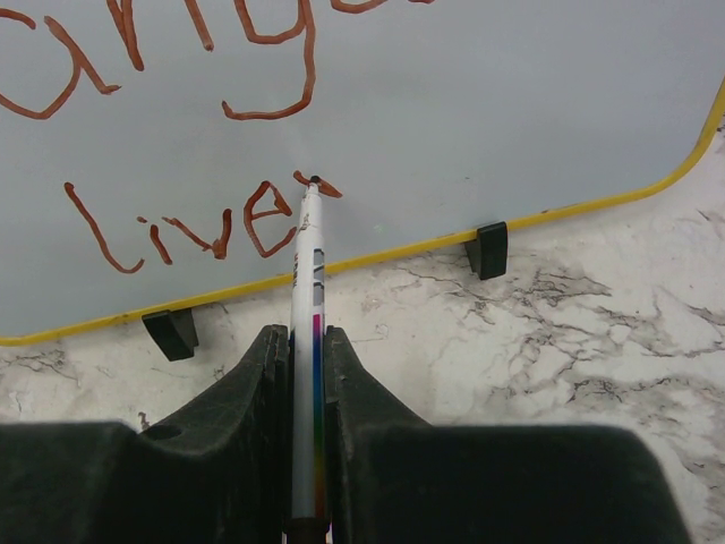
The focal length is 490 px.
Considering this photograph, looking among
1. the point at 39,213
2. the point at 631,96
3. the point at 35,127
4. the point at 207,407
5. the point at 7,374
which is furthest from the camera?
the point at 7,374

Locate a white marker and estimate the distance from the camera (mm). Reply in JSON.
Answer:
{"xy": [308, 283], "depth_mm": 153}

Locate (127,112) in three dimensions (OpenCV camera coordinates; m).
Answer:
(-0.079, -0.053, 0.159)

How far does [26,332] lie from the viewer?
21.8 centimetres

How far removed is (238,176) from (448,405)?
0.152 meters

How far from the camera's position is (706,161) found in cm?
27.1

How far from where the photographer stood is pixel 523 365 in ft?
0.835

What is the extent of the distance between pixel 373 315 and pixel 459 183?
3.25 inches

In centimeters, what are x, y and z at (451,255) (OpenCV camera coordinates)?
(4.6, -0.8, 26.0)

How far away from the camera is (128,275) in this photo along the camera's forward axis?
0.683ft

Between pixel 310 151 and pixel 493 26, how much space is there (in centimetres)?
7.5

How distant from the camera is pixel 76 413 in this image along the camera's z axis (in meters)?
0.243

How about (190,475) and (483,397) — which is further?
(483,397)

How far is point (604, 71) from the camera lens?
18.8cm

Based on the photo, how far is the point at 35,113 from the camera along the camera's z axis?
0.500 feet

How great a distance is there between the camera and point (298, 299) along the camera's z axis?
0.149m

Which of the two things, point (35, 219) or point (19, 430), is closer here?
point (19, 430)

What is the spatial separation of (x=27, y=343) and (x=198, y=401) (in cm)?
19.1
